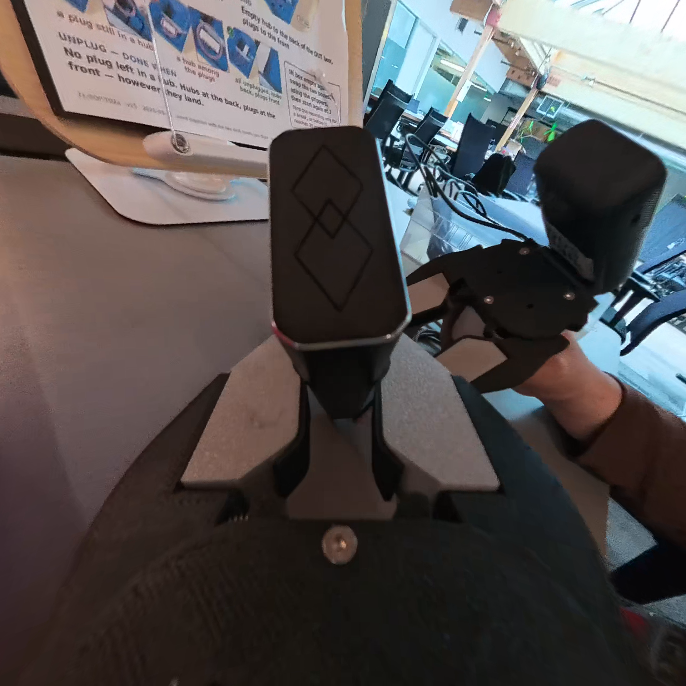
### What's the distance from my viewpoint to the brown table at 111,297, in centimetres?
20.8 cm

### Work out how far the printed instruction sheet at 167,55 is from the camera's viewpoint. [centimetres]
20.5 cm

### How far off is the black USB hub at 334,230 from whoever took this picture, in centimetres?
5.8 cm

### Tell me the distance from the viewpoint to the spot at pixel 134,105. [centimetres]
19.4 cm

